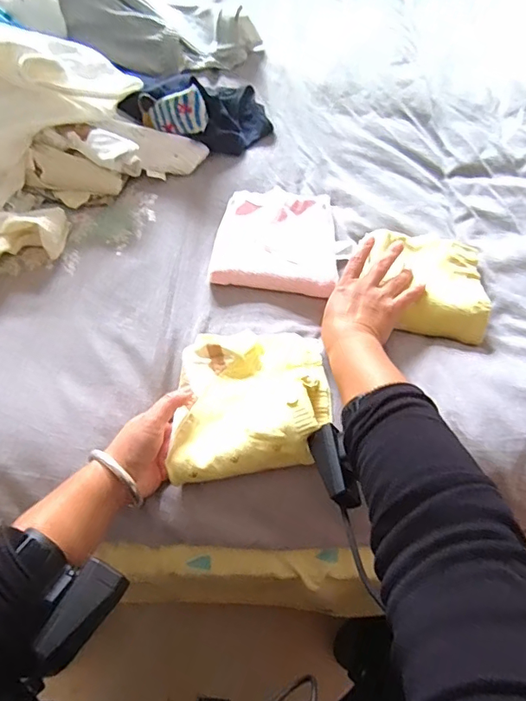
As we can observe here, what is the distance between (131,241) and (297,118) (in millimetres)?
328

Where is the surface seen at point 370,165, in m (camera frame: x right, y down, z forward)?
(0.154, -0.265, 0.696)

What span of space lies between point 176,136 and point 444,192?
38.5cm

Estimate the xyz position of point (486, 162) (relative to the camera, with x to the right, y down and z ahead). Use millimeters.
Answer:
(329, -277, 715)

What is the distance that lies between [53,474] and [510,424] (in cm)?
44.7

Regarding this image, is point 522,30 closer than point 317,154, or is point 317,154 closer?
point 317,154

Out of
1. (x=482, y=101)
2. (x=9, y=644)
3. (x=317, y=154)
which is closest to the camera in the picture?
(x=9, y=644)

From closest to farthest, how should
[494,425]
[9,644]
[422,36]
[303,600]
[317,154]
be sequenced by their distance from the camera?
[9,644], [494,425], [303,600], [317,154], [422,36]

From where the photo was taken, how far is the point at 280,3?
35.46 inches

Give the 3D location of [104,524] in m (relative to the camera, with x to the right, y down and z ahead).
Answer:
(-0.134, 0.148, 0.411)

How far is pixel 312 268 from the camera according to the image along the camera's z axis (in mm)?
575

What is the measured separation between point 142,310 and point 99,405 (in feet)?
0.41

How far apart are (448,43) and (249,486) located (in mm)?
870

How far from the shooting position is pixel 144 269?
0.59 metres

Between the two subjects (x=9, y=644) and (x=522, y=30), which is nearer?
(x=9, y=644)

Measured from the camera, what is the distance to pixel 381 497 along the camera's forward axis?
0.33m

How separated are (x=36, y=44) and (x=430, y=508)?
69.3 centimetres

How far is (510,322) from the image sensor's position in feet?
1.90

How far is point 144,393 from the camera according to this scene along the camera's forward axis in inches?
20.35

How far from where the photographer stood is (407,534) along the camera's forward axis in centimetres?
29.8

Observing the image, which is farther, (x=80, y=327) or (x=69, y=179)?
(x=69, y=179)

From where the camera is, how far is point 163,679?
2.610 feet

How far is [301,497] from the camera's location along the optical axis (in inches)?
18.90
